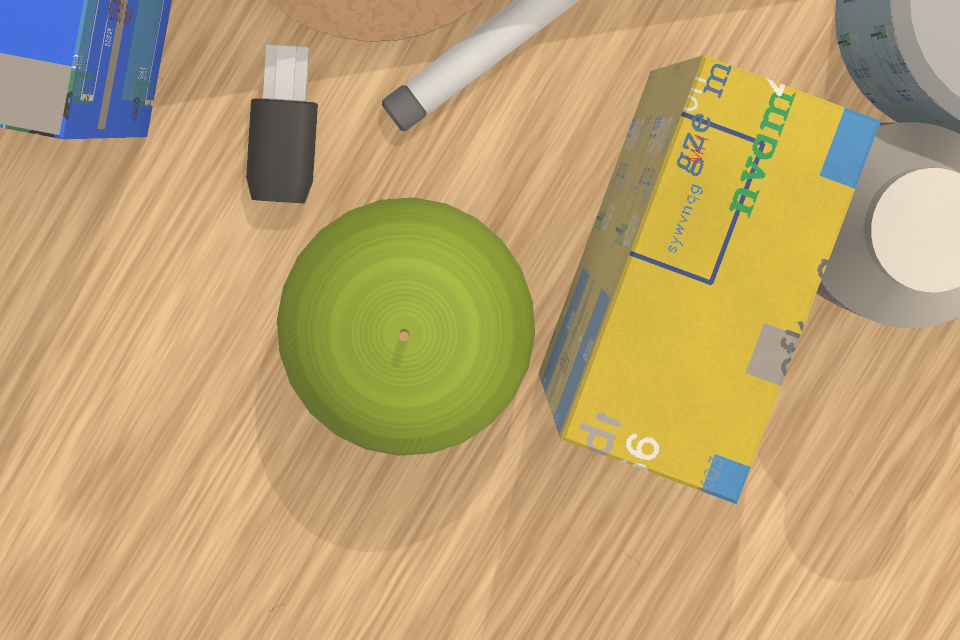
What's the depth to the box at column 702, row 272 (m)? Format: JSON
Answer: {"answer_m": 0.694}
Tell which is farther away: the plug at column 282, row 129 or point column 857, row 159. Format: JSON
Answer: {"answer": "plug at column 282, row 129"}
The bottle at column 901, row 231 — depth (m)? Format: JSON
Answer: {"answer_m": 0.765}
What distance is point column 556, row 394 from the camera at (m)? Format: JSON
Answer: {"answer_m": 0.770}
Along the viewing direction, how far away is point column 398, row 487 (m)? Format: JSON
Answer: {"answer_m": 0.889}
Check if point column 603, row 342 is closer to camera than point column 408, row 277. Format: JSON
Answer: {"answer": true}
